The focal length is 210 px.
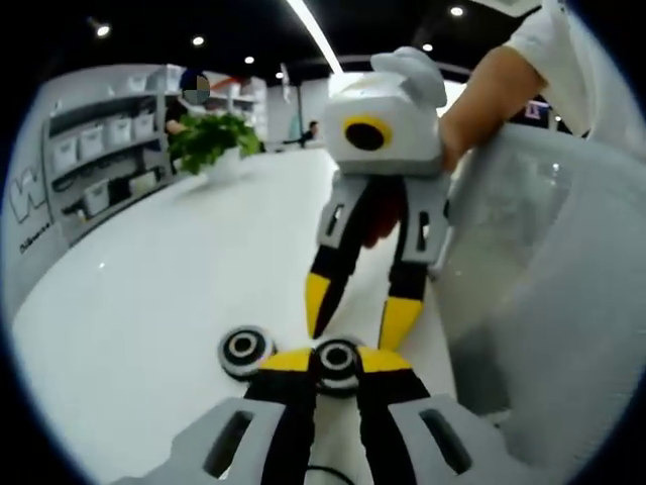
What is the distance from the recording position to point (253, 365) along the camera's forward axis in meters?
0.115

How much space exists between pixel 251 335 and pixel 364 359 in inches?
3.19

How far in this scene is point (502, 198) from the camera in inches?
6.45

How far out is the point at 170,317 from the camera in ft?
0.545

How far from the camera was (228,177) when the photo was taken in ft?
2.312

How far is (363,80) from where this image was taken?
0.099 meters

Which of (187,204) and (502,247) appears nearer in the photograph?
(502,247)

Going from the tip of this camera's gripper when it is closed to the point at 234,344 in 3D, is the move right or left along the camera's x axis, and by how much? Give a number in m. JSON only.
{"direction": "left", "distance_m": 0.068}

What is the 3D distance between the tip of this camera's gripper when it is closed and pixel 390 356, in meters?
0.036

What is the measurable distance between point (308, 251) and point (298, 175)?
1.647ft

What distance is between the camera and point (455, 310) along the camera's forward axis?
18.0cm

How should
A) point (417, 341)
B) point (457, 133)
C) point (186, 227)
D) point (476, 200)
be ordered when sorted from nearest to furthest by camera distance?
1. point (417, 341)
2. point (457, 133)
3. point (476, 200)
4. point (186, 227)

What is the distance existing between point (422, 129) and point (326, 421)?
17.6 centimetres

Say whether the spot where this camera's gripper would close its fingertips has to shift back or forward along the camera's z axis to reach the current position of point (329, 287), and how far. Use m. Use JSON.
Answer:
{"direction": "forward", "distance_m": 0.031}

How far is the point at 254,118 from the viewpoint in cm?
354.8

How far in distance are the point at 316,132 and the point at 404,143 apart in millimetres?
4301

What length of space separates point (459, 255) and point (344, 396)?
187 mm

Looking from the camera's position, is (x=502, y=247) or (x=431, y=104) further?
(x=502, y=247)

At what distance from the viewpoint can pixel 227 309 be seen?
0.182 m

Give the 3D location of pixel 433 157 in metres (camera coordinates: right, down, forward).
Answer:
(0.061, -0.054, 0.108)

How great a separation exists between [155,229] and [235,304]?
15.31 inches

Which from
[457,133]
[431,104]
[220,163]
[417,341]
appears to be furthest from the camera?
[220,163]

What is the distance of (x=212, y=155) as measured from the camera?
1.996ft

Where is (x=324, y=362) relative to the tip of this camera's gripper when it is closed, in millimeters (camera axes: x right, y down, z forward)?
(-7, 10, 1)

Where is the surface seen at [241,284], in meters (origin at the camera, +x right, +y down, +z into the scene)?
(-0.094, 0.038, 0.213)

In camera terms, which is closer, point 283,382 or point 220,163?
point 283,382

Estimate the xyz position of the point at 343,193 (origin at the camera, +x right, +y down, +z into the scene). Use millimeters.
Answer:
(10, -42, 160)
